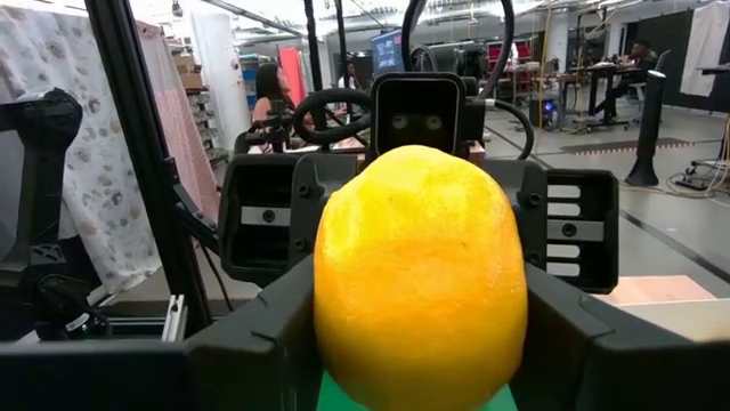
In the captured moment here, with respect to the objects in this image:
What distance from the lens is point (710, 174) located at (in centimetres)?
329.8

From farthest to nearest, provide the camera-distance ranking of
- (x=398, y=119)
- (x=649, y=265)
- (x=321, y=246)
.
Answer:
1. (x=649, y=265)
2. (x=398, y=119)
3. (x=321, y=246)

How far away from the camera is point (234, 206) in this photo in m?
0.187

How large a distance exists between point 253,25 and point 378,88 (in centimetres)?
604.8

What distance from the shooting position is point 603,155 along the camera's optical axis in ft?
13.573

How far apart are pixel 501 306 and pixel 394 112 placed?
0.444ft

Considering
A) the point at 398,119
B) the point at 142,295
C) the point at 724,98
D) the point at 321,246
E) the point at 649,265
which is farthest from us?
the point at 724,98

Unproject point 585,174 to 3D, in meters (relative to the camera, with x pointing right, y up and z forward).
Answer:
(0.102, 0.014, 0.167)

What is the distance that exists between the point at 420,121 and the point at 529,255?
0.280 feet

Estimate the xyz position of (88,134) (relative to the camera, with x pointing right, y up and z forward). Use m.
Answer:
(-1.949, 0.496, 2.601)

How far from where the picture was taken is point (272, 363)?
60 millimetres

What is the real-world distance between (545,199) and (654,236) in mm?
3147

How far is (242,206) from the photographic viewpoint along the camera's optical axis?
7.37 inches

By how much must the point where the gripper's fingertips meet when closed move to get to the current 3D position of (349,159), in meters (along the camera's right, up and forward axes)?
(-0.016, 0.039, 0.064)

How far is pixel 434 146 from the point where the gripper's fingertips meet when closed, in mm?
104

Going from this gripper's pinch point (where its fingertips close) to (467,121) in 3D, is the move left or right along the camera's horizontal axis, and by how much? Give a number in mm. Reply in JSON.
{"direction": "right", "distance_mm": 45}

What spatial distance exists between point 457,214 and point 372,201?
19mm

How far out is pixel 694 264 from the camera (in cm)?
221.5

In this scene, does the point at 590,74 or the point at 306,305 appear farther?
the point at 590,74

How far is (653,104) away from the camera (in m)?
3.252

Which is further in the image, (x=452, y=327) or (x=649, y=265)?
(x=649, y=265)

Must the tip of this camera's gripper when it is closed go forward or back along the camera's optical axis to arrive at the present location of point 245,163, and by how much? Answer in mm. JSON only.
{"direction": "forward", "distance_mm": 77}

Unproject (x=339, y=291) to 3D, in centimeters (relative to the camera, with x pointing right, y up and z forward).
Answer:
(-0.5, -1.9, 7.9)

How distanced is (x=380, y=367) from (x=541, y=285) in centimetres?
3.8

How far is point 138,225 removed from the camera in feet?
9.883

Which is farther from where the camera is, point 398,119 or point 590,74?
point 590,74

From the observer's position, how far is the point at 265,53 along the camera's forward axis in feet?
18.372
